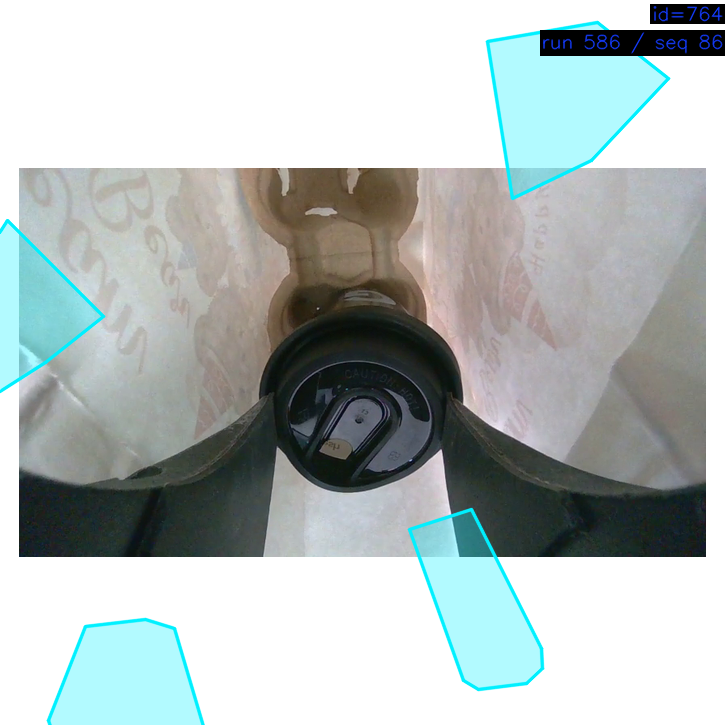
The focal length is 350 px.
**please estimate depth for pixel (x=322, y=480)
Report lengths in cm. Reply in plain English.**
The range from the camera to pixel (x=322, y=480) is 15.1 cm.

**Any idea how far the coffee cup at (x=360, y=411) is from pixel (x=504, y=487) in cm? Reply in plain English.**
The Euclidean distance from the coffee cup at (x=360, y=411) to pixel (x=504, y=487) measures 6.8 cm.

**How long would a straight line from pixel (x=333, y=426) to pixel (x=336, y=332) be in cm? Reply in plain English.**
The real-world distance between pixel (x=333, y=426) and pixel (x=336, y=332) is approximately 3.8 cm.

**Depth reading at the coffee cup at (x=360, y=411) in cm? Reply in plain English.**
Relative to the camera, the coffee cup at (x=360, y=411) sits at a depth of 13.7 cm.

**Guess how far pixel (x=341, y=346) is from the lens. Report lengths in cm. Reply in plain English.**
Seen from the camera, pixel (x=341, y=346) lies at a depth of 12.7 cm.

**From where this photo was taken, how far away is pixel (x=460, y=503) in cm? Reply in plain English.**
The estimated depth of pixel (x=460, y=503) from the camera is 11.3 cm.

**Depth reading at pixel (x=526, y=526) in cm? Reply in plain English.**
In camera coordinates, pixel (x=526, y=526) has a depth of 6.8 cm.

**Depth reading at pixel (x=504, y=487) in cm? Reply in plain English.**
The z-distance from the camera to pixel (x=504, y=487) is 7.8 cm.

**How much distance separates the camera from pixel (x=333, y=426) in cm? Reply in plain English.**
Judging by eye, pixel (x=333, y=426) is 14.1 cm from the camera.

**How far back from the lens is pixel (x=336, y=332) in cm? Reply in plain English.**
Measured from the camera, pixel (x=336, y=332) is 13.4 cm away.

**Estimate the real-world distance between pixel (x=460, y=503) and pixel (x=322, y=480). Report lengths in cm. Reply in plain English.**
Pixel (x=460, y=503) and pixel (x=322, y=480) sit about 6.3 cm from each other.

